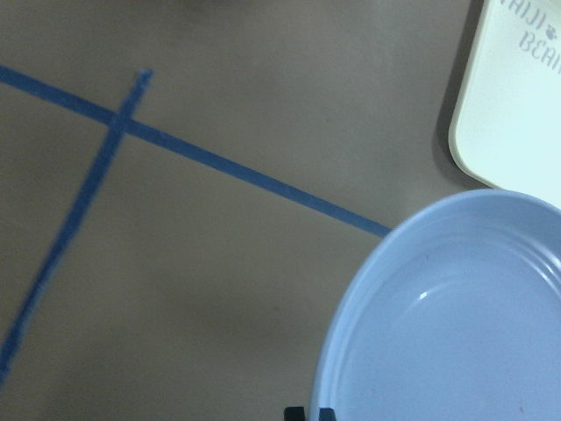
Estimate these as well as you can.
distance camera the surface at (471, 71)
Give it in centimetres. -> 36.1 centimetres
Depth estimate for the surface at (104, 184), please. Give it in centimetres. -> 25.4 centimetres
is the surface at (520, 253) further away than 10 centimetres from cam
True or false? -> True
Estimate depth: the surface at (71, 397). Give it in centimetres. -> 24.0 centimetres
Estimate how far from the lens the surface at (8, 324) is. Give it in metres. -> 0.231 metres
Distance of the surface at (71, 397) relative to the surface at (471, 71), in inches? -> 15.5 inches
